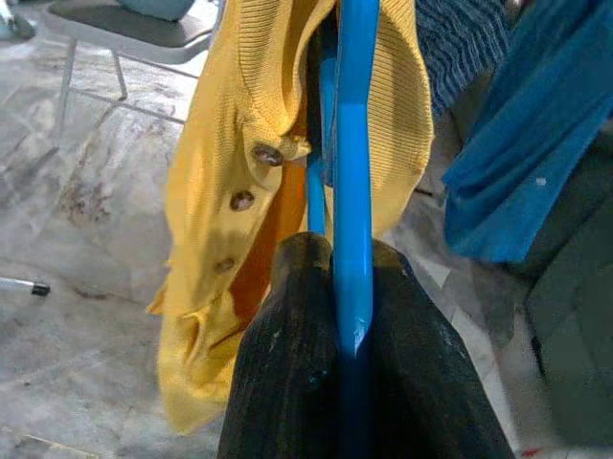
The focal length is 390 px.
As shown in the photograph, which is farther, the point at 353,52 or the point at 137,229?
the point at 137,229

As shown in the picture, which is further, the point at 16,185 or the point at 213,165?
the point at 16,185

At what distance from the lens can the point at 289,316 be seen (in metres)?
0.063

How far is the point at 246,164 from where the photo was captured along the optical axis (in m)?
0.140

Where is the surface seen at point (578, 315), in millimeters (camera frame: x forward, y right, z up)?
(898, 626, -205)

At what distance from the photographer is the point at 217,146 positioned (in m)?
0.135

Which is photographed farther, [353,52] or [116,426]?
[116,426]

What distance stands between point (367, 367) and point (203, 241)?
0.364ft

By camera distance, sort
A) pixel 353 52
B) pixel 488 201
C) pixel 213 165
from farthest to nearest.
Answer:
pixel 488 201 → pixel 213 165 → pixel 353 52

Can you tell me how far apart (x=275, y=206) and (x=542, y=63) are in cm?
96.6

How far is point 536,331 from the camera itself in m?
1.087

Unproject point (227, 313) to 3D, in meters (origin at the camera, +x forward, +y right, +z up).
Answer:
(0.177, -0.037, -0.039)

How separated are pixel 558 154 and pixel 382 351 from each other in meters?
0.993

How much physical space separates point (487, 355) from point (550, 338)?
0.162 metres

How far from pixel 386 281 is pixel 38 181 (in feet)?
4.113

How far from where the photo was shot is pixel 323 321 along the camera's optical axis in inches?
2.52

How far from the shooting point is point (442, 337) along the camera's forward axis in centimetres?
6.2

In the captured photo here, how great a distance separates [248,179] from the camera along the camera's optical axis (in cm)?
14.5

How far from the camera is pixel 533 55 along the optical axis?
35.13 inches

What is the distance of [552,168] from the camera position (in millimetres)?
883

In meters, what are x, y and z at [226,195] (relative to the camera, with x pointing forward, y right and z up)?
(0.150, -0.032, 0.012)

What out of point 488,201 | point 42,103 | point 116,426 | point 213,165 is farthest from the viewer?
point 42,103

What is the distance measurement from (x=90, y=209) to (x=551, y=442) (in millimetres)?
1280
